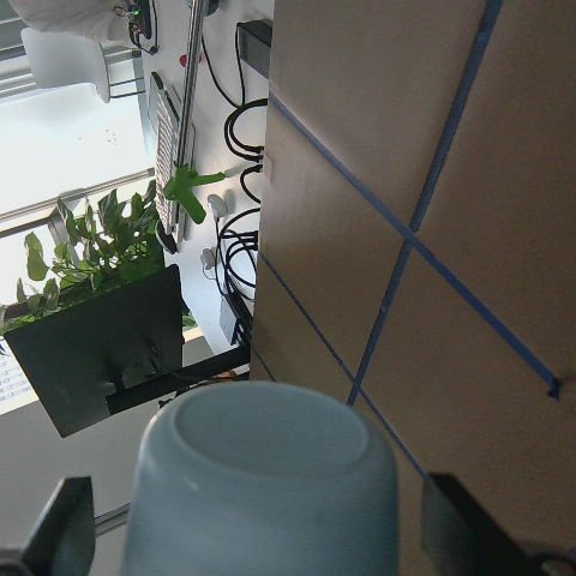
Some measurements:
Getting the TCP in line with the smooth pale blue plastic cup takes 0.1 cm right and 1.8 cm up.
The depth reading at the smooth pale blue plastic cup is 12.5 cm.
